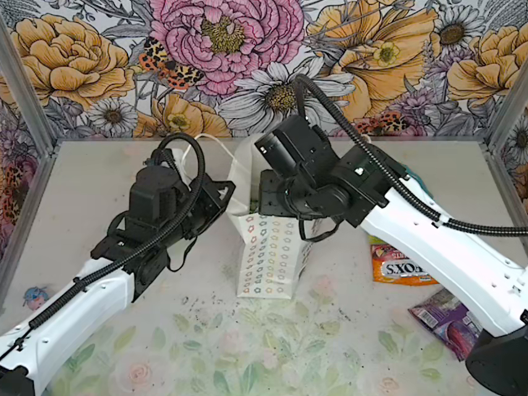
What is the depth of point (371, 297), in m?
0.967
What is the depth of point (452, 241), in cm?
47.8
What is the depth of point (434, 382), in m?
0.852
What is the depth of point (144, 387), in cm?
85.4
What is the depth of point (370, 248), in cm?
101.9
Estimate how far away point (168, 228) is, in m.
0.595
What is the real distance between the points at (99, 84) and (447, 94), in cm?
85.9
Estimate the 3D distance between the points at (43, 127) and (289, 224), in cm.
76.8
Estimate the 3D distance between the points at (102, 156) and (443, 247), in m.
0.986
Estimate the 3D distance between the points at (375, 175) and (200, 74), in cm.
71.6
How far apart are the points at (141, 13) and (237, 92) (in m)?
0.287
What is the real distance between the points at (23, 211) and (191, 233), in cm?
64.9
